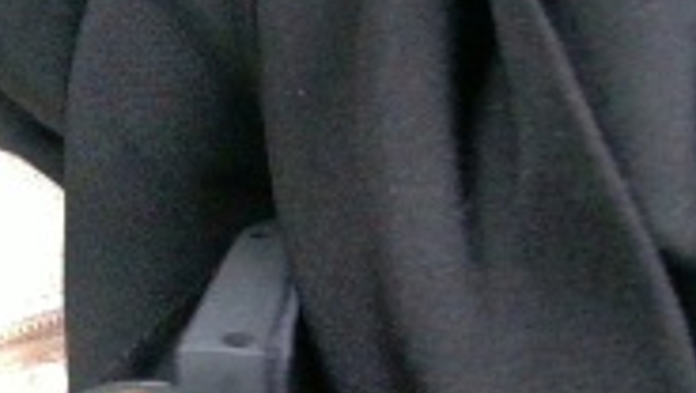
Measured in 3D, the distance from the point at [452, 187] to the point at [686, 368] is 2.3 centimeters.
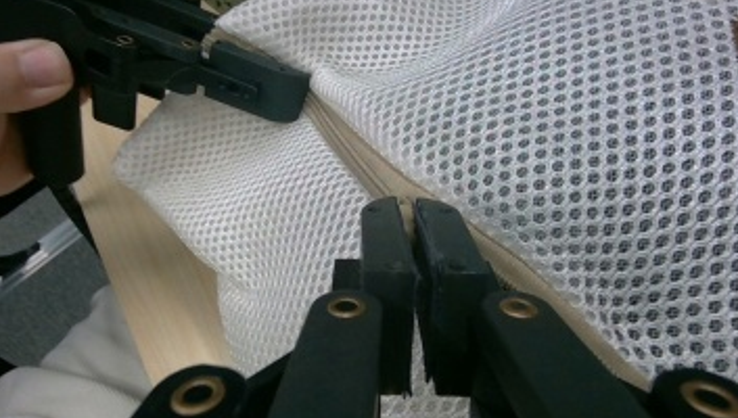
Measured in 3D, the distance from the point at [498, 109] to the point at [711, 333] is 6.5 centimeters.
